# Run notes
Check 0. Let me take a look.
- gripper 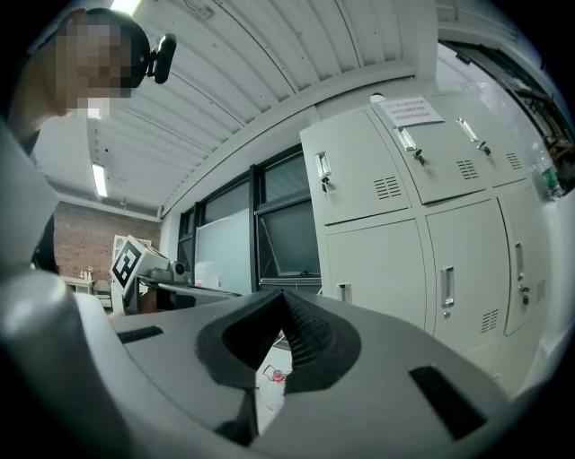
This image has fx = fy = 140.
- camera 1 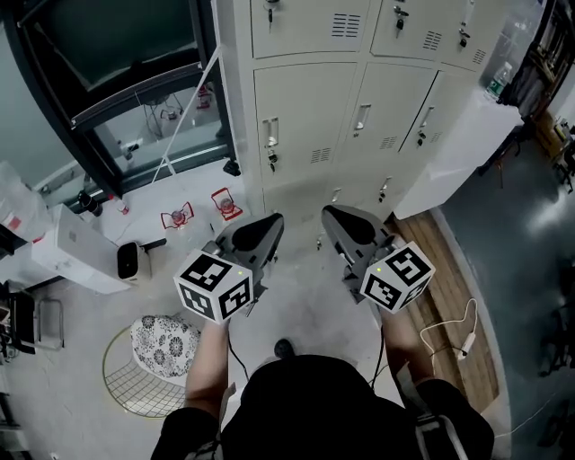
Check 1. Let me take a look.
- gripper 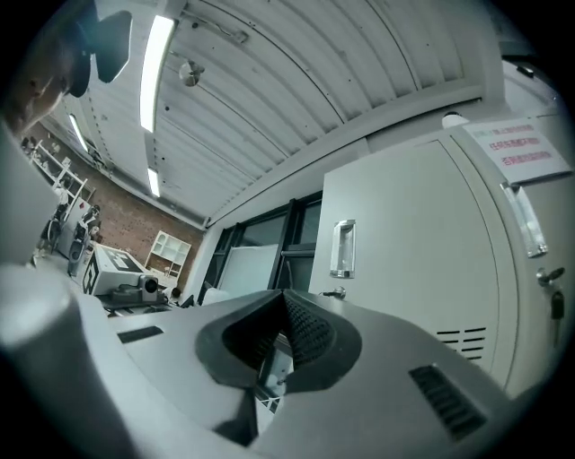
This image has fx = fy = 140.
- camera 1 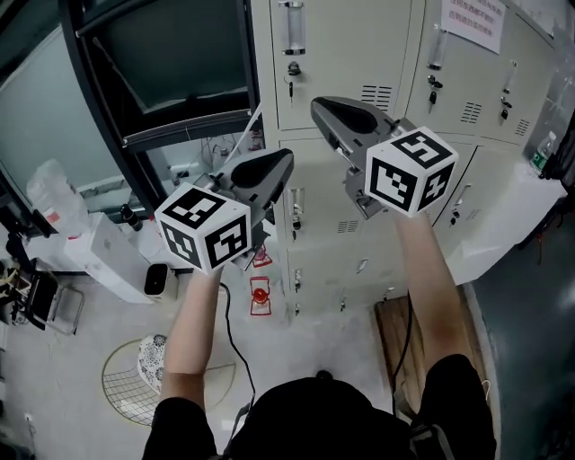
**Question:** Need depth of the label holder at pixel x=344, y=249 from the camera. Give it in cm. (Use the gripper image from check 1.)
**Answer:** The label holder at pixel x=344, y=249 sits about 22.0 cm away.

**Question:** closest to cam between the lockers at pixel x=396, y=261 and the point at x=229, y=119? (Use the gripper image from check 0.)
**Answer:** The lockers at pixel x=396, y=261 is closest.

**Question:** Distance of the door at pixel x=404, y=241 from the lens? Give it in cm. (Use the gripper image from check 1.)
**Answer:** Around 15.4 cm.

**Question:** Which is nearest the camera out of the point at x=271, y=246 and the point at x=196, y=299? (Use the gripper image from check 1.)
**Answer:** The point at x=271, y=246 is closer.

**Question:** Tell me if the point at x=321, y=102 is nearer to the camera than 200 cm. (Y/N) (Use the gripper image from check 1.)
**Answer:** Y

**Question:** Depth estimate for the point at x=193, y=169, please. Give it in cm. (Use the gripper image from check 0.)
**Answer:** Somewhere near 204.5 cm.

